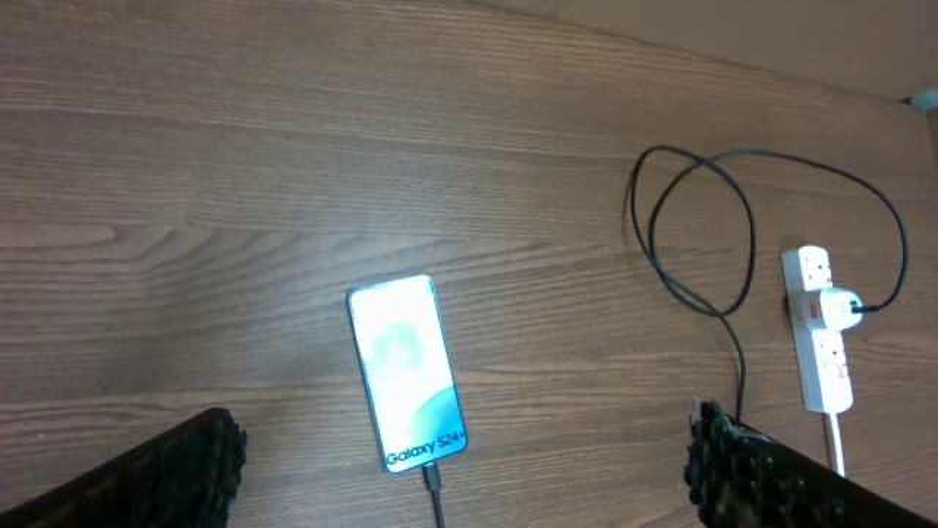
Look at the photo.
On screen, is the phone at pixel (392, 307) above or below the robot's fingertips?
Above
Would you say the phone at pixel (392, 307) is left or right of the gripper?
Left
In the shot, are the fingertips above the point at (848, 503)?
Yes
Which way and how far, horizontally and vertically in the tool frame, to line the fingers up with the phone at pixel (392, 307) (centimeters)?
7 cm to the left, 14 cm down
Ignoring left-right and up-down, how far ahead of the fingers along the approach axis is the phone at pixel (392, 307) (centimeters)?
28 cm
